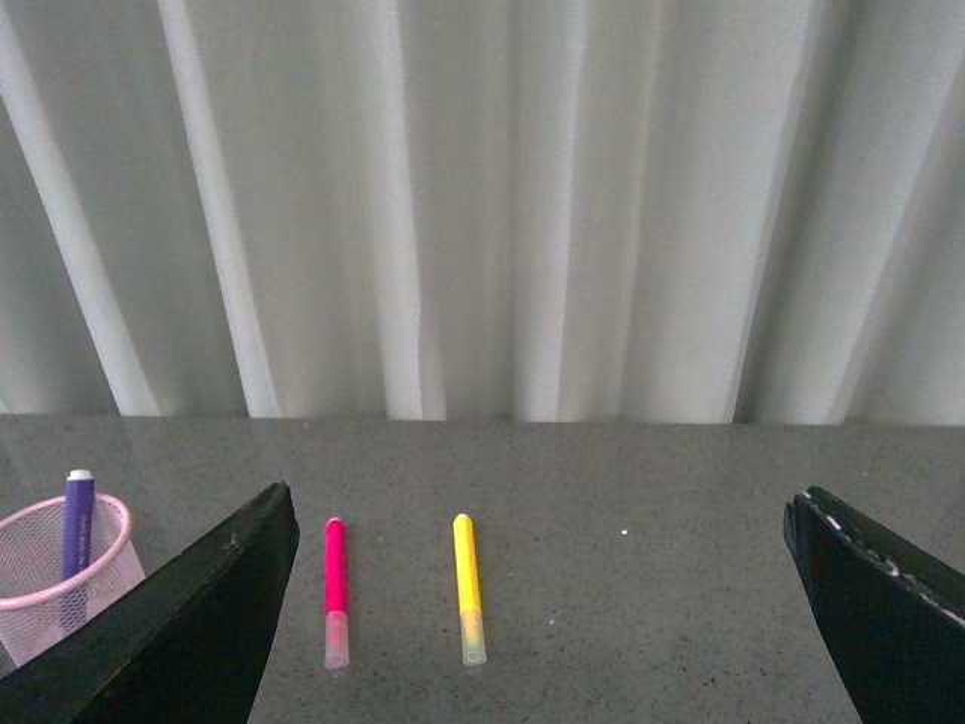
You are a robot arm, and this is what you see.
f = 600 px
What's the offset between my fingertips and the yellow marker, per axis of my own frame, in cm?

2.0 cm to the left, 29.0 cm down, 23.5 cm forward.

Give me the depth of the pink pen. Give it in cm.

Approx. 45.3 cm.

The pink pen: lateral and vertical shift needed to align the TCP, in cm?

11.9 cm to the left, 29.0 cm down.

